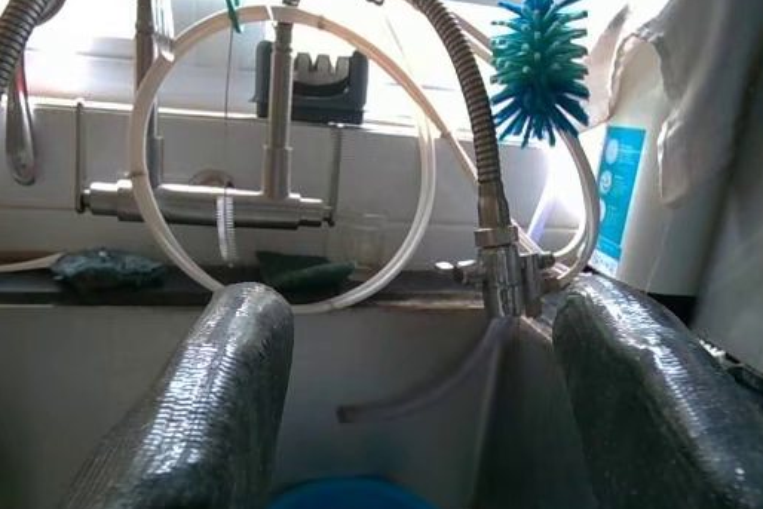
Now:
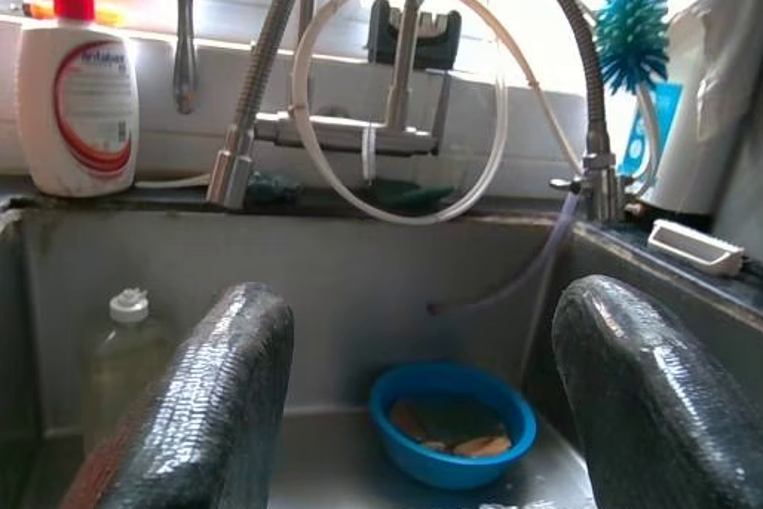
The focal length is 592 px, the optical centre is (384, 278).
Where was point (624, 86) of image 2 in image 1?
[531, 133]
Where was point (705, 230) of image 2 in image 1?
[689, 317]
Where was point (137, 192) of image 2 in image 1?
out of view
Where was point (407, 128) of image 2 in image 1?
[289, 194]
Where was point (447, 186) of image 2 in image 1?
[345, 264]
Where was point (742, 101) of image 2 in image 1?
[722, 148]
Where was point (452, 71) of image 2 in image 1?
[364, 124]
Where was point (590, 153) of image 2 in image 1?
[481, 226]
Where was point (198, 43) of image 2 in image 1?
[37, 103]
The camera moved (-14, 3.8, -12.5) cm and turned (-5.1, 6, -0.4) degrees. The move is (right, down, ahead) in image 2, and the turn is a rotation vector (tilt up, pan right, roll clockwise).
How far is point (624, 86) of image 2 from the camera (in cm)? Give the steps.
Match in image 1: (531, 133)
Lens distortion: small
Without the rotation = (531, 133) rotated by (5.1, -6, 0.4) degrees = (471, 80)
Shift in x = 471 - 624 = -153 px
Pixels from centre = 471 - 384 = 87 px
Depth = (focal length · move right - pixels from centre · move ahead) / shift = (592 · (-14) - 87 · (-12.5)) / (-153) = (-8288 - (-1087.5)) / (-153) = -7200.5 / (-153) = 47.1 cm
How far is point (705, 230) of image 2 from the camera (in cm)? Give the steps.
Match in image 1: (689, 317)
Lens distortion: small
Without the rotation = (689, 317) rotated by (5.1, -6, 0.4) degrees = (614, 265)
Shift in x = 614 - 705 = -91 px
Pixels from centre = 614 - 384 = 230 px
Depth = (focal length · move right - pixels from centre · move ahead) / shift = (592 · (-14) - 230 · (-12.5)) / (-91) = (-8288 - (-2875)) / (-91) = -5413 / (-91) = 59.5 cm
